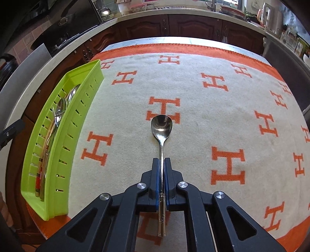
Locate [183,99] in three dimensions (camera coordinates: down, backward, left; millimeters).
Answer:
(-51, -172, -35)

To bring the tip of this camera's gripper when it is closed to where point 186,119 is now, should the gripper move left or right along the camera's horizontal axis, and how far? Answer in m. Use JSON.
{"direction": "right", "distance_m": 0.034}

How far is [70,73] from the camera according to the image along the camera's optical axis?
0.21m

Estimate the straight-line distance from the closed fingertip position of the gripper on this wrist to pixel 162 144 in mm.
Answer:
25

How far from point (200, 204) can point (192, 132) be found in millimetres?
99

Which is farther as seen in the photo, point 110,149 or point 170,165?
point 110,149

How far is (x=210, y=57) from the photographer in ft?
0.76

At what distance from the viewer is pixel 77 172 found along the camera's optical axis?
135 millimetres

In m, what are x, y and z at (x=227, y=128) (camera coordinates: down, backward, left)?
(-0.006, -0.143, -0.092)

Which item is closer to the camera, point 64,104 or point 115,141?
point 115,141

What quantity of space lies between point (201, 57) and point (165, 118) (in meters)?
0.20

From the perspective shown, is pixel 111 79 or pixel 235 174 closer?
pixel 235 174

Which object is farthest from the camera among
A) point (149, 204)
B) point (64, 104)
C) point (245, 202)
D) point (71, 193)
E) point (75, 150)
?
point (64, 104)

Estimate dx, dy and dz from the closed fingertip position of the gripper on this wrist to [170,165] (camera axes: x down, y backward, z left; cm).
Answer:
(-0.7, 2.1, -0.8)

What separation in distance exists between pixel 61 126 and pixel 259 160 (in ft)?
0.90

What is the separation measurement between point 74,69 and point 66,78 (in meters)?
0.03

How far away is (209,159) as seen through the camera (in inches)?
5.06

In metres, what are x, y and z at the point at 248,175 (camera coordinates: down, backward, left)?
(0.052, -0.111, -0.110)

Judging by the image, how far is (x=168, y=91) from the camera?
0.18 m

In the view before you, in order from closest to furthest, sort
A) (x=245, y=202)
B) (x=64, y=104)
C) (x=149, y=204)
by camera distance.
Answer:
(x=149, y=204)
(x=245, y=202)
(x=64, y=104)

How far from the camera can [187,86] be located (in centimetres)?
18.5

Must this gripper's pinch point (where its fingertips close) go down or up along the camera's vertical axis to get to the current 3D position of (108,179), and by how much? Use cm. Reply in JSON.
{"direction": "down", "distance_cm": 2.0}

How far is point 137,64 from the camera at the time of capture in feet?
0.78

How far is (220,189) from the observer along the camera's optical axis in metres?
0.11

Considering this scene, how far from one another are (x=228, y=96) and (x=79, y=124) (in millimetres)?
254

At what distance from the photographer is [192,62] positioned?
0.22 metres

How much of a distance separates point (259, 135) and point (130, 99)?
0.692ft
